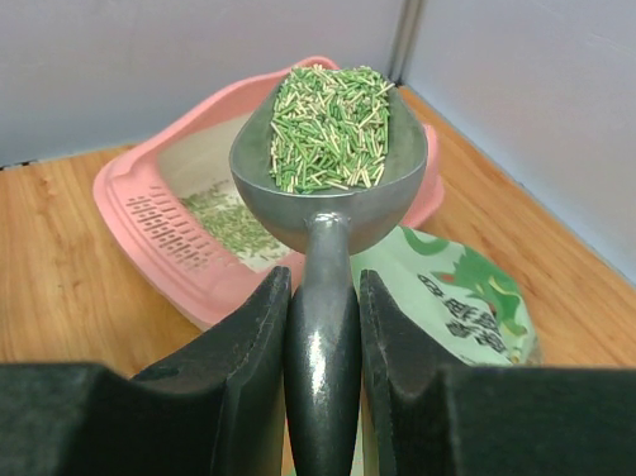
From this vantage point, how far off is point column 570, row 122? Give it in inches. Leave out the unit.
26.5

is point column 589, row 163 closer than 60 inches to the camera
Yes.

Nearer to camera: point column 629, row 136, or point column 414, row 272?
point column 414, row 272

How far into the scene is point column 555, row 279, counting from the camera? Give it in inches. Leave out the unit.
24.8

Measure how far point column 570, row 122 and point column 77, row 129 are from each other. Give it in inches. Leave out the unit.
28.1

